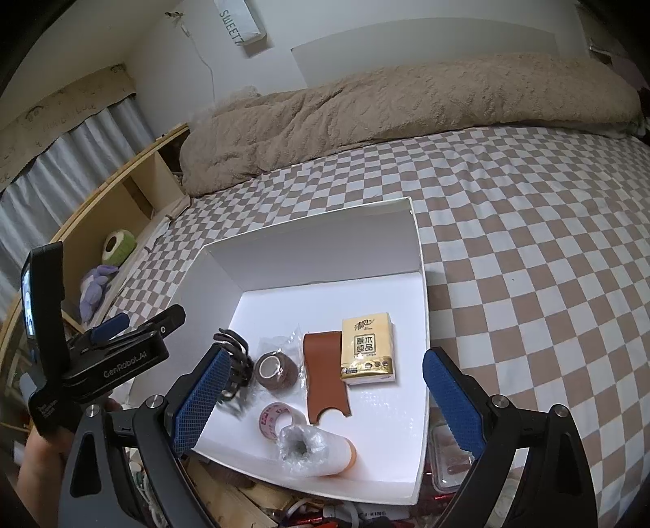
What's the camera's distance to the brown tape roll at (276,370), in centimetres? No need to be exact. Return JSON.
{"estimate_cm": 27}

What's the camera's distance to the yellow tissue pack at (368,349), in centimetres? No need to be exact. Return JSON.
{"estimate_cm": 24}

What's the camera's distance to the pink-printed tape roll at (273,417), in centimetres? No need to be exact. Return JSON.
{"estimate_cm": 24}

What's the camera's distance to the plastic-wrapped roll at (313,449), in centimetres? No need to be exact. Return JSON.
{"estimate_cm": 15}

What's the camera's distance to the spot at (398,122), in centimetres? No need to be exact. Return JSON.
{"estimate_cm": 59}

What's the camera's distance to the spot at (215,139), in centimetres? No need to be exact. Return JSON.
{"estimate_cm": 75}

